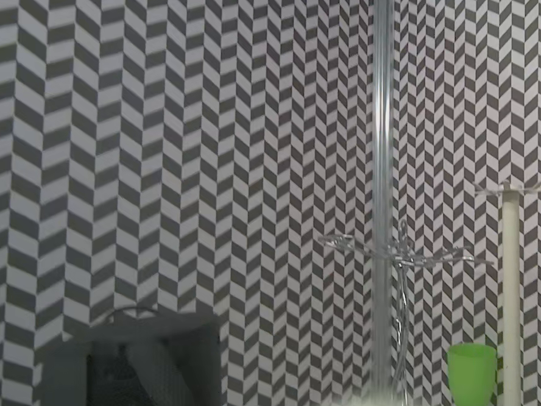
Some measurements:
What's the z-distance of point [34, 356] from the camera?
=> 601 mm
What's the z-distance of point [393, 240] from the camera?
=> 788 mm
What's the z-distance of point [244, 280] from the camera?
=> 711 mm
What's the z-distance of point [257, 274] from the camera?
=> 719 mm
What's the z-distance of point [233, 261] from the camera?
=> 701 mm
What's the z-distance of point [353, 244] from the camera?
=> 801 mm
